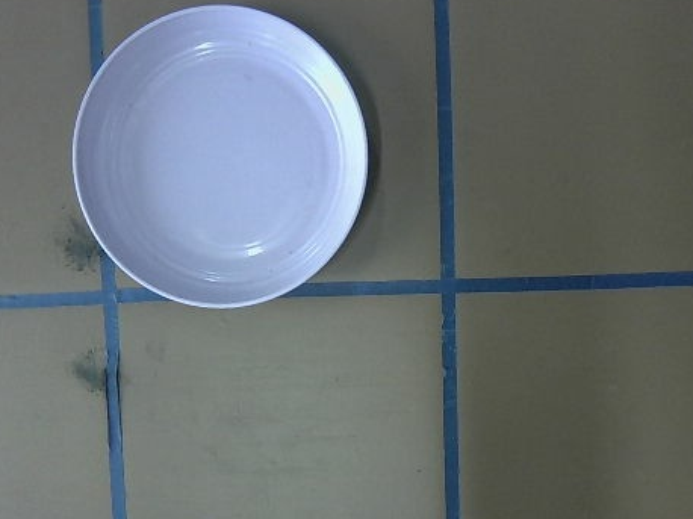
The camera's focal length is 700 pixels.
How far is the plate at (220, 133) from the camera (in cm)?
46.3
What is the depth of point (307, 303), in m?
0.490
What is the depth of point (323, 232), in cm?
47.6
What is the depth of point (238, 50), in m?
0.475
